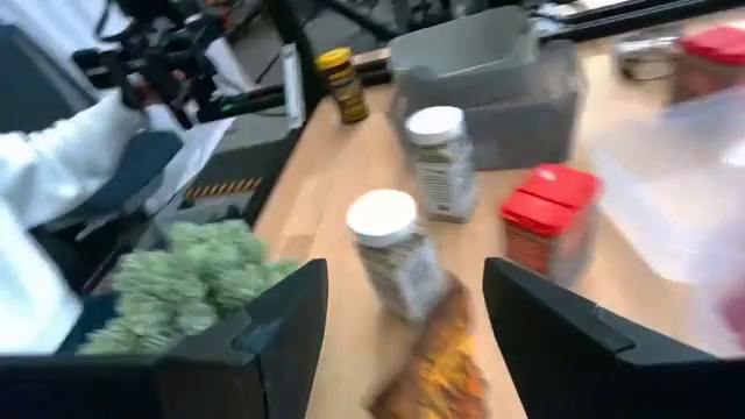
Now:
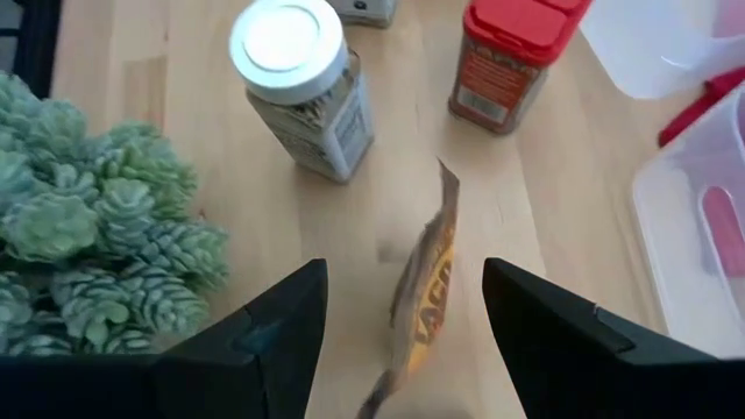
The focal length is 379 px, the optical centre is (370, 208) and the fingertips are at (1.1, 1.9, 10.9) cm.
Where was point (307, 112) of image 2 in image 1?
[387, 255]
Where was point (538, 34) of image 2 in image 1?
[547, 218]
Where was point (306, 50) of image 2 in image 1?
[391, 217]
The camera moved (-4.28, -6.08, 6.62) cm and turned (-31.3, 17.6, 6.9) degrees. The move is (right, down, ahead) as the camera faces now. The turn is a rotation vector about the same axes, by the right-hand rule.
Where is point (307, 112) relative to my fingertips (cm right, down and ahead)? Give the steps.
Same point in image 1: (387, 255)
Lens distortion: small
Corrected for the turn = (387, 255) rotated by (31.3, -17.6, -6.9) degrees = (254, 39)
Parallax in y = 39 − 112 = -73 px
Pixels from centre = 39 − 208 = -169 px
Depth = (focal length × move down − pixels from centre × move ahead) ÷ parallax = (379 × (-6.08) − (-169) × 6.62) ÷ (-73) = (-2304.32 − (-1118.78)) ÷ (-73) = -1185.54 ÷ (-73) = 16.2 cm
Right of the camera = (x − centre x) × depth ÷ focal length = (307 − 370) × 16.2 ÷ 379 = -2.7 cm
Down from the camera = (y − centre y) × depth ÷ focal length = (112 − 208) × 16.2 ÷ 379 = -4.1 cm
Offset = (right, down, depth) − fingertips = (-2.7, -4.1, 16.2) − (1.1, 1.9, 10.9) = (-3.8, -6.0, 5.3) cm
Between the fingers? no
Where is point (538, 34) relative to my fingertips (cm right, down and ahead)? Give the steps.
Same point in image 1: (547, 218)
Lens distortion: small
Corrected for the turn = (547, 218) rotated by (31.3, -17.6, -6.9) degrees = (420, -17)
Parallax in x = 420 − 538 = -118 px
Pixels from centre = 420 − 370 = 50 px
Depth = (focal length × move right − pixels from centre × move ahead) ÷ parallax = (379 × (-4.28) − 50 × 6.62) ÷ (-118) = (-1622.12 − 331) ÷ (-118) = -1953.12 ÷ (-118) = 16.6 cm
Right of the camera ≈ 7.4 cm
Down from the camera ≈ -7.7 cm
Offset = (right, down, depth) − fingertips = (7.4, -7.7, 16.6) − (1.1, 1.9, 10.9) = (6.3, -9.6, 5.7) cm
Between the fingers? no
